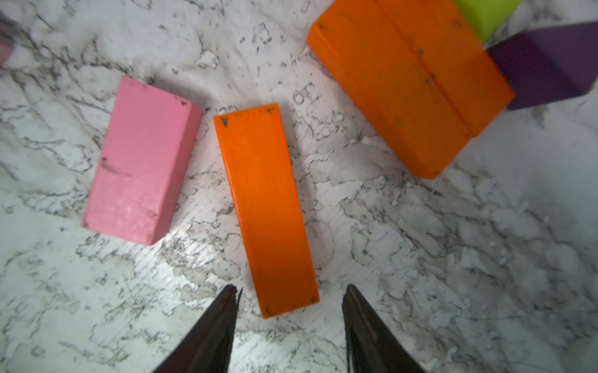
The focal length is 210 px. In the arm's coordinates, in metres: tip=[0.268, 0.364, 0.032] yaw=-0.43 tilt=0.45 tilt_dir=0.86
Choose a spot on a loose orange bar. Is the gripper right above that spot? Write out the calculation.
Loose orange bar: pixel (265, 206)
Where the gripper would land: (293, 295)
Offset right in the image ≈ -0.013 m
Offset up in the image ≈ 0.041 m
Image right, in the arm's axes = (cos(yaw), sin(yaw)) = (cos(-0.43), sin(-0.43)) = (0.909, -0.417)
Image up, in the arm's axes = (-sin(yaw), cos(yaw)) = (0.417, 0.909)
Move = offset right × image right + offset up × image up = -0.013 × (0.909, -0.417) + 0.041 × (0.417, 0.909) = (0.005, 0.043) m
Goal = tip + move = (0.268, 0.364) + (0.005, 0.043) = (0.273, 0.407) m
Length of the move = √(0.005² + 0.043²) = 0.043 m
Lined up (within 0.02 m)? 0.043 ≥ 0.02, so no
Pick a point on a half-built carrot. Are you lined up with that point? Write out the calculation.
Half-built carrot: pixel (410, 86)
Where the gripper would land: (293, 295)
Offset right in the image ≈ 0.053 m
Offset up in the image ≈ 0.094 m
Image right, in the arm's axes = (cos(yaw), sin(yaw)) = (cos(-0.43), sin(-0.43)) = (0.909, -0.417)
Image up, in the arm's axes = (-sin(yaw), cos(yaw)) = (0.417, 0.909)
Move = offset right × image right + offset up × image up = 0.053 × (0.909, -0.417) + 0.094 × (0.417, 0.909) = (0.087, 0.063) m
Goal = tip + move = (0.268, 0.364) + (0.087, 0.063) = (0.355, 0.427) m
Length of the move = √(0.087² + 0.063²) = 0.107 m
Lined up (within 0.02 m)? 0.107 ≥ 0.02, so no
